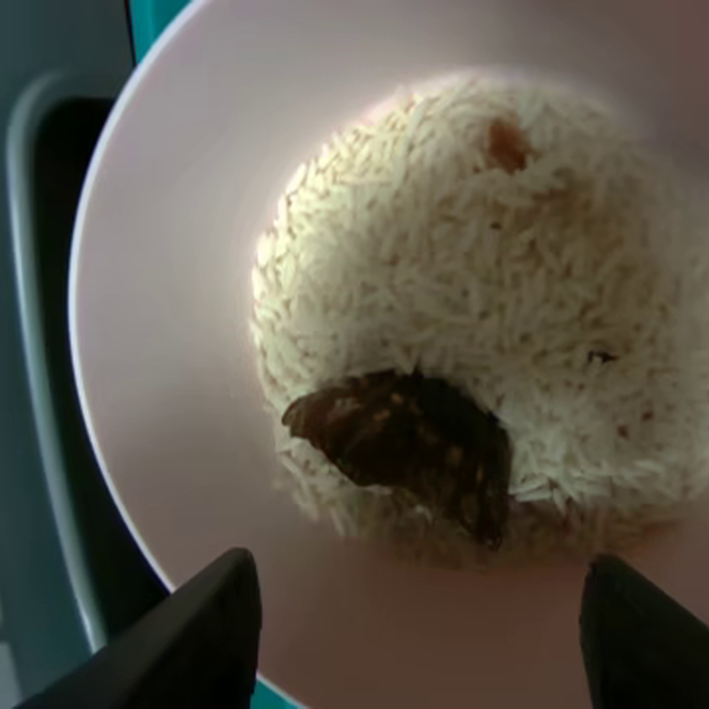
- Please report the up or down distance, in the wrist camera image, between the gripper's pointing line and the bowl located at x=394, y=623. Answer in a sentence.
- In the end effector frame, the vertical misalignment between the approach axis and the bowl located at x=394, y=623 is 2.1 centimeters down.
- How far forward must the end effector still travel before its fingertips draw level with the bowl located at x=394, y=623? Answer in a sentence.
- The fingertips would draw level with the bowl located at x=394, y=623 after a forward move of 1.2 centimeters.
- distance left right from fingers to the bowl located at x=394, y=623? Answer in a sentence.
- The lateral shift required before the jaws line up with the bowl located at x=394, y=623 is 0.4 centimeters to the left.
